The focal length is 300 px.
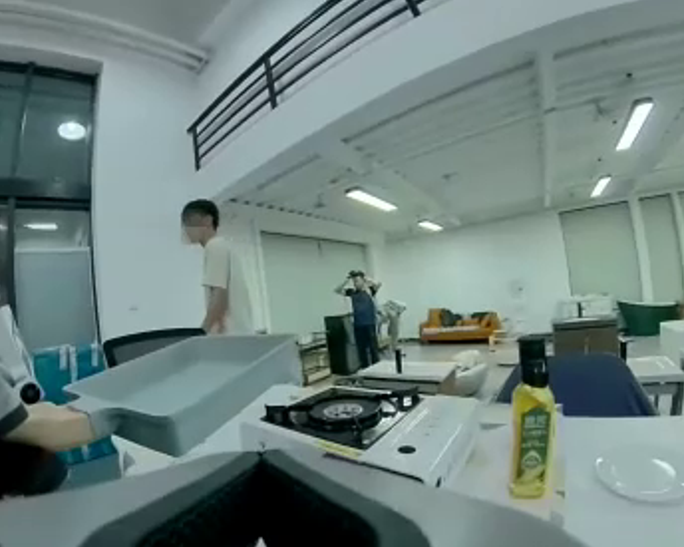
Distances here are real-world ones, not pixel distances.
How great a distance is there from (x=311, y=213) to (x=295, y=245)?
55.6 centimetres

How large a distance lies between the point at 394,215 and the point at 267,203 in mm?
2194

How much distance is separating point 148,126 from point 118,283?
76.86 inches

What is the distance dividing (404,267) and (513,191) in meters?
2.33

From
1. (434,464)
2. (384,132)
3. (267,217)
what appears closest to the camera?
(434,464)

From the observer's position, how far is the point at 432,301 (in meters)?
5.84

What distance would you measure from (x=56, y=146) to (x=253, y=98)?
2.25m

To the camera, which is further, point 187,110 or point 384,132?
point 187,110

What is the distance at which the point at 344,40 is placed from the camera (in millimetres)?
2236

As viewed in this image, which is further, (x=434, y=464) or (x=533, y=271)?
(x=533, y=271)

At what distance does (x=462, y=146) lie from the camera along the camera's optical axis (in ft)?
10.41

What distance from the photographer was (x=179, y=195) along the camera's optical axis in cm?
317.0

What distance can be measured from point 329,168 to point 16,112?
11.860 ft

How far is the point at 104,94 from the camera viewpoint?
2550 millimetres

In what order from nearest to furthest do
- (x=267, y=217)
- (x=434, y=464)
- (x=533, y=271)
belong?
(x=434, y=464), (x=267, y=217), (x=533, y=271)

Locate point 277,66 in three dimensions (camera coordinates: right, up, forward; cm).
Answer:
(-52.1, 200.8, 260.1)

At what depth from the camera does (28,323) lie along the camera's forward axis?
1.86 meters

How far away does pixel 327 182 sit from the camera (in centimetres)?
365.2

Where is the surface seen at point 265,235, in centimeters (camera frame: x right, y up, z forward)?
(-109.5, 56.7, 428.4)

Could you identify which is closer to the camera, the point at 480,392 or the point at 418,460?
the point at 418,460

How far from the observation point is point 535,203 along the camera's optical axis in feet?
16.12

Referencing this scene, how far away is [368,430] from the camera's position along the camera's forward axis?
0.39 meters

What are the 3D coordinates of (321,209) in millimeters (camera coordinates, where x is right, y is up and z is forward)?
(-301, 980, 4633)
